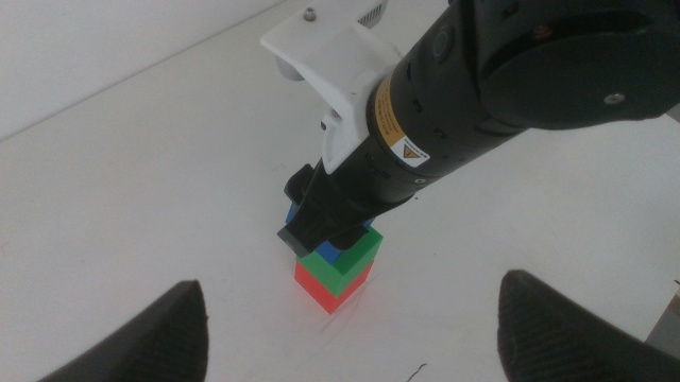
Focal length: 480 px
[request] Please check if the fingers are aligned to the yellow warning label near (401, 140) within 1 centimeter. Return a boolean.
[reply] false
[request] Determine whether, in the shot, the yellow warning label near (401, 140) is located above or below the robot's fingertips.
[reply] above
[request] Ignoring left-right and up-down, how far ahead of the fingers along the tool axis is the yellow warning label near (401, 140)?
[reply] 10.6 centimeters
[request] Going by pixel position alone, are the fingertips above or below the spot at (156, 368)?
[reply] above
